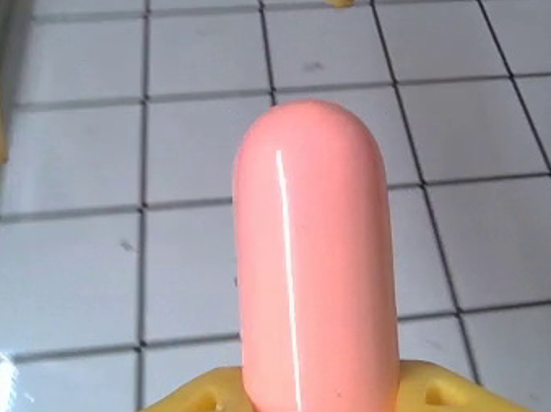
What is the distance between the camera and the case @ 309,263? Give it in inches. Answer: Approx. 3.2 in.
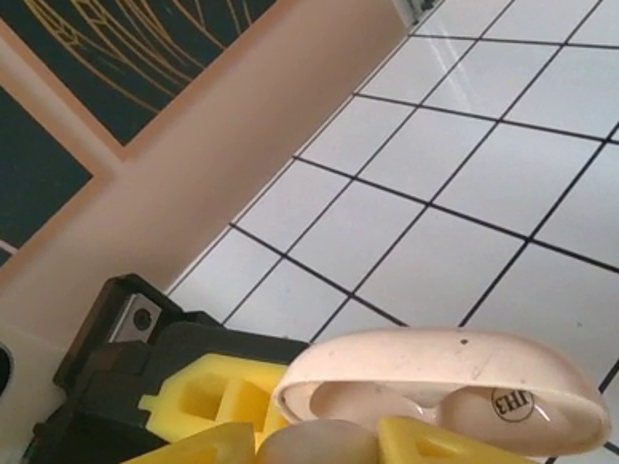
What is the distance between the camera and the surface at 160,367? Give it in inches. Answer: Approx. 5.5 in.
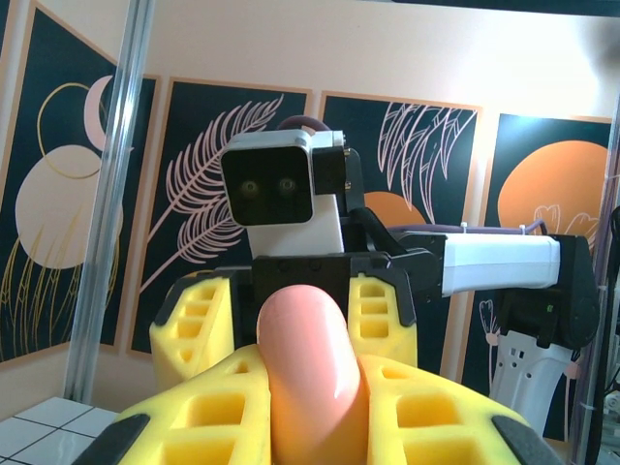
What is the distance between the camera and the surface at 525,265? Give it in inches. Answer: Approx. 15.2 in.
